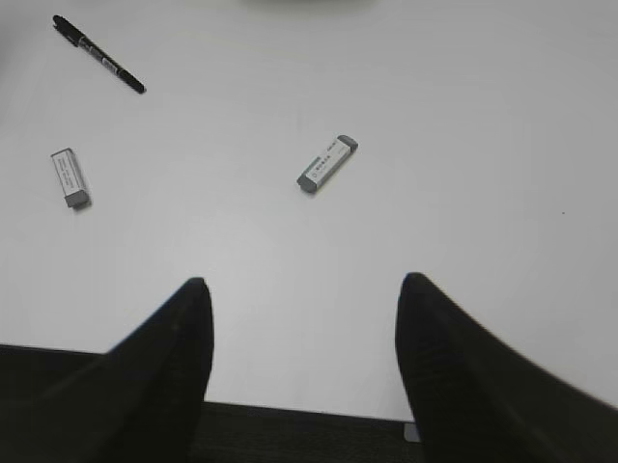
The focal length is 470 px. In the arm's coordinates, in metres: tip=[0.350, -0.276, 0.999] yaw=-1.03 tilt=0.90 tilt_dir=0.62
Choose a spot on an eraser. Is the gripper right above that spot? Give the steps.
Eraser: at (65, 161)
Going straight down, the gripper lands at: (333, 400)
Error right in the picture ~ -0.213 m
Error up in the picture ~ 0.187 m
Picture right, in the arm's axes = (cos(yaw), sin(yaw)) = (cos(-1.03), sin(-1.03)) = (0.515, -0.857)
Picture up, in the arm's axes = (-sin(yaw), cos(yaw)) = (0.857, 0.515)
Move = error right * picture right + error up * picture up = -0.213 * (0.515, -0.857) + 0.187 * (0.857, 0.515) = (0.051, 0.279) m
Target = tip + move = (0.350, -0.276) + (0.051, 0.279) = (0.401, 0.003) m
Distance to move = sqrt(0.051**2 + 0.279**2) = 0.284 m
Lined up (within 0.02 m)? 0.284 >= 0.02, so no
